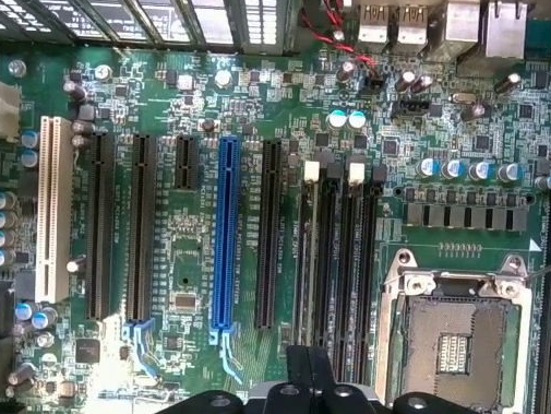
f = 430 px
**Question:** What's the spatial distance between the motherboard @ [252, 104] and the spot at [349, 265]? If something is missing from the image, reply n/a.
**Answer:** 9.2 cm

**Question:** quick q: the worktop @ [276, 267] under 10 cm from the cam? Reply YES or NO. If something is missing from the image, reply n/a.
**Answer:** n/a

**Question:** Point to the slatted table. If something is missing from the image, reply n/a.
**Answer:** n/a

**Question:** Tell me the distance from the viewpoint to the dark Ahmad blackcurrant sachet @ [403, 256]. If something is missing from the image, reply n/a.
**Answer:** n/a

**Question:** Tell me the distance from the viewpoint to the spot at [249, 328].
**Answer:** 21.1 cm

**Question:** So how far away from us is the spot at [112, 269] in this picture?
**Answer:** 20.9 cm

